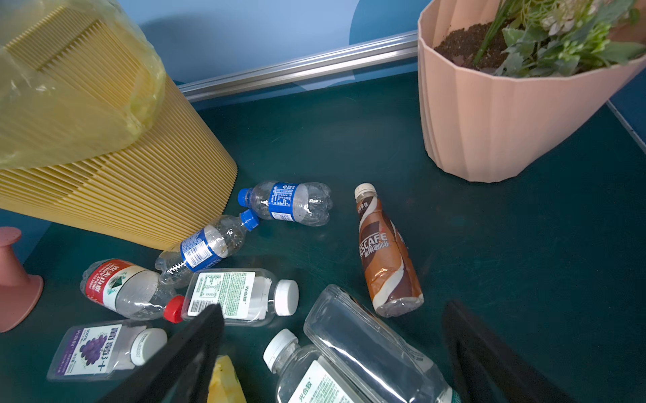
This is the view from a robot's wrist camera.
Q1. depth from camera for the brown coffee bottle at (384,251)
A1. About 261 millimetres.

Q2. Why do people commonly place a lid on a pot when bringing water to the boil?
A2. A lid retains heat and steam, so the water boils more quickly.

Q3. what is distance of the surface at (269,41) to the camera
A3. About 463 millimetres.

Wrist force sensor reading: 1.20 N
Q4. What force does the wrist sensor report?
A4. The wrist sensor reports a force of 1.20 N.

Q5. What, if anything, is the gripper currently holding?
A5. Nothing, as far as can be seen.

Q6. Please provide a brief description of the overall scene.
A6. Several plastic bottles lie on a dark green surface, between a ribbed yellow bin lined with a translucent plastic bag and a peach-coloured pot containing a plant. A blue panel with a metallic strip along its lower edge stands behind them.

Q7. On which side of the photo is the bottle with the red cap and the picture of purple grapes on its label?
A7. The bottle with the picture of grapes is at the lower left, but its cap is white rather than red.

